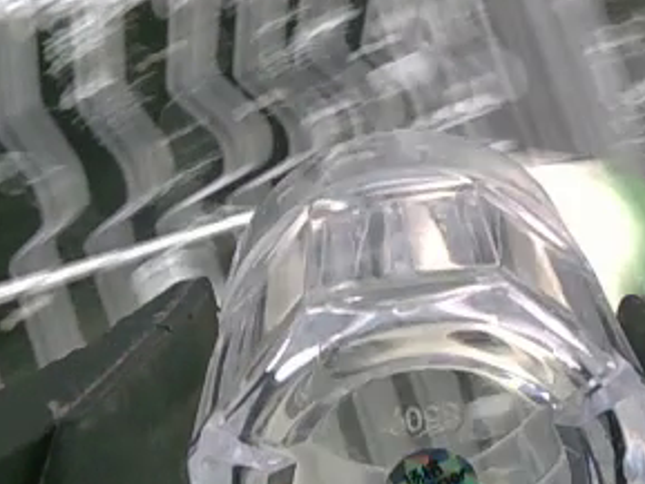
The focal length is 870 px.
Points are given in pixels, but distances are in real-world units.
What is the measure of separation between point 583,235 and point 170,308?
203mm

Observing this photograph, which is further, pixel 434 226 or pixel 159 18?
pixel 159 18

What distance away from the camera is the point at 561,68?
0.470 metres

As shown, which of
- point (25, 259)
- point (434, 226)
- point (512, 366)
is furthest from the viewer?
point (25, 259)

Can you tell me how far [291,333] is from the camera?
117 millimetres

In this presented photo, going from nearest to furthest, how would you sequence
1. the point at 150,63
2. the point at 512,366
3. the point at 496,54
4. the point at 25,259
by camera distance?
the point at 512,366 < the point at 25,259 < the point at 150,63 < the point at 496,54

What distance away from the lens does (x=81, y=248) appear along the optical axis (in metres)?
0.376

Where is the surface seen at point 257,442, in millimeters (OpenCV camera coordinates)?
(-8, 27, 120)

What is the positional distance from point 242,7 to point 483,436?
32.7cm

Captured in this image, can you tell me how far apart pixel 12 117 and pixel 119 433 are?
30.1 cm

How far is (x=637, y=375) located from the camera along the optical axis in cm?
11.5

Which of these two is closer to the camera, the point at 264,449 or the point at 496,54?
the point at 264,449

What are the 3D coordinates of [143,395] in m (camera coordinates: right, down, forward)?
(-0.021, 0.018, 0.109)

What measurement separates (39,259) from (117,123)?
6.6cm

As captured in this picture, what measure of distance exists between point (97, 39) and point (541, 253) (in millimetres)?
301

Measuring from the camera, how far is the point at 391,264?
124 millimetres

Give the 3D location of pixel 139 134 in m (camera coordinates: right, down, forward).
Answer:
(-0.078, -0.047, 0.389)

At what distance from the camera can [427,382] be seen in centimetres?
11.8

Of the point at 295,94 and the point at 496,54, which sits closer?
the point at 295,94

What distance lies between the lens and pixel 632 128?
0.482 m

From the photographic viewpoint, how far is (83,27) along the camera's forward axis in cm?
38.7

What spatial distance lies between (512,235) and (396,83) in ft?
1.015

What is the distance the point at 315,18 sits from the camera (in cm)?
42.3
